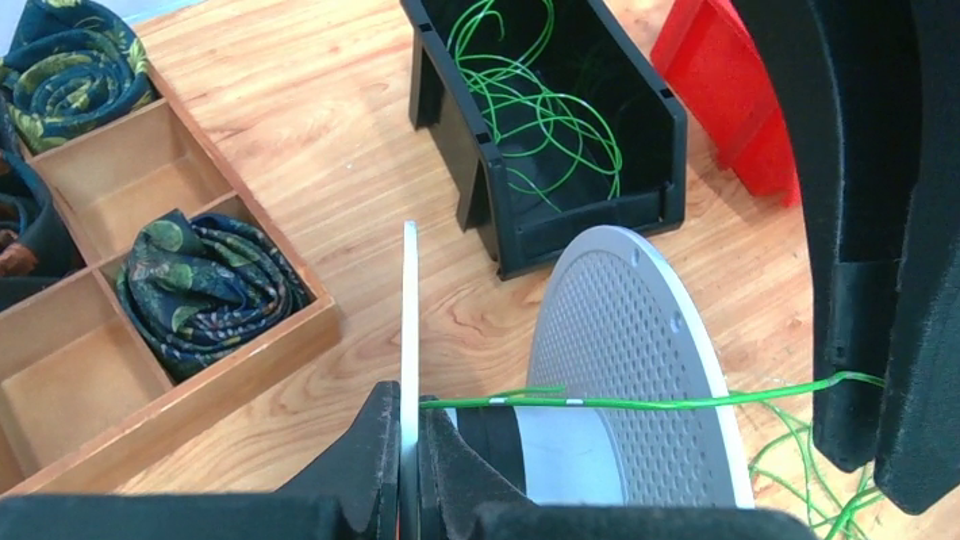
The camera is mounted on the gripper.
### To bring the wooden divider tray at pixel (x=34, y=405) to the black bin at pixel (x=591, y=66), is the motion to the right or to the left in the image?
right

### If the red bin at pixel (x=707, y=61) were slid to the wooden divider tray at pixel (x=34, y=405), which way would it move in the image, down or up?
down

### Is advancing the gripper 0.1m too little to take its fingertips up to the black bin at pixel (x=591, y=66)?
yes

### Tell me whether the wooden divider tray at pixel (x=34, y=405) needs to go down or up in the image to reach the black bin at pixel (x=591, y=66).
up

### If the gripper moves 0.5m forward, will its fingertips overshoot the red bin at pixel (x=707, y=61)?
yes

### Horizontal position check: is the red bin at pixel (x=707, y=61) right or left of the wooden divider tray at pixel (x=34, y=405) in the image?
right

